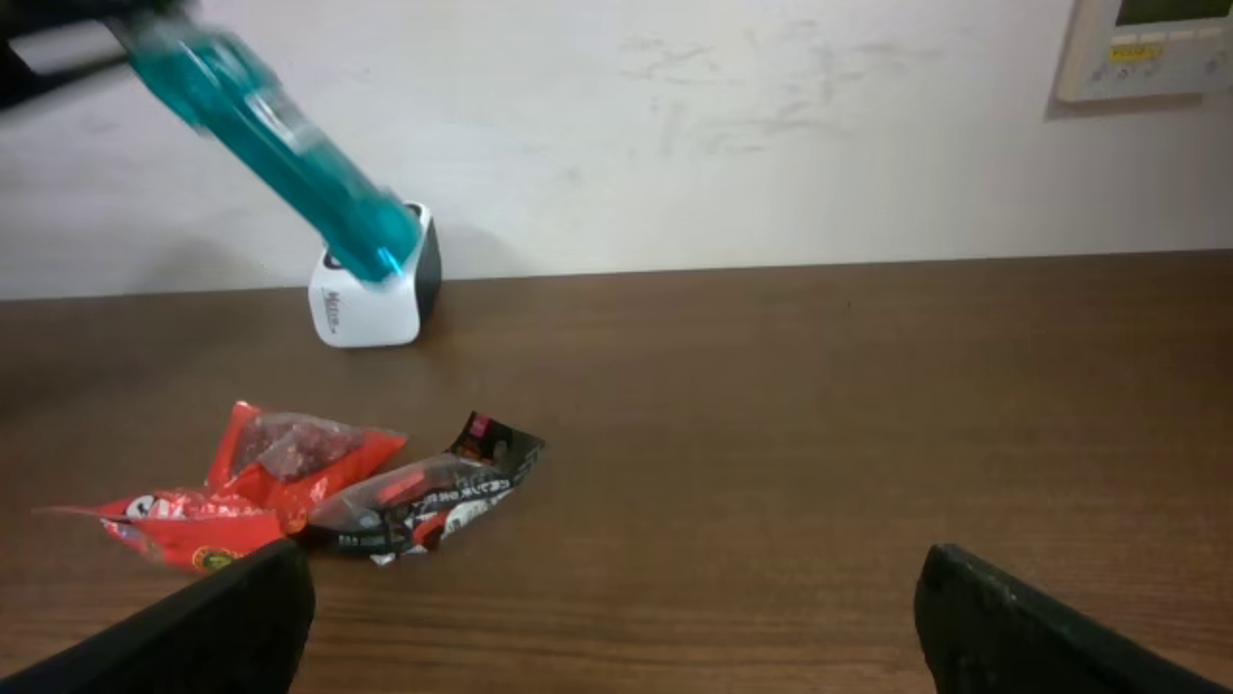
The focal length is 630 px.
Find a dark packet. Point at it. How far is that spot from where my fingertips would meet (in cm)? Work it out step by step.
Where the fingertips would meet: at (609, 574), depth ≈ 9.5 cm
Dark packet: at (392, 517), depth ≈ 31.1 cm
Forward = object depth − fingertip depth = 31.1 − 9.5 = 21.6 cm
Right of the fingertips ≈ -10.9 cm
Down from the fingertips ≈ 5.1 cm
Distance = √(forward² + right² + down²) = √(21.6² + (-10.9)² + 5.1²) = 24.7 cm
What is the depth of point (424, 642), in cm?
28.0
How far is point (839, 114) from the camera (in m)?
0.541
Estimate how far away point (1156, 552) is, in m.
0.290
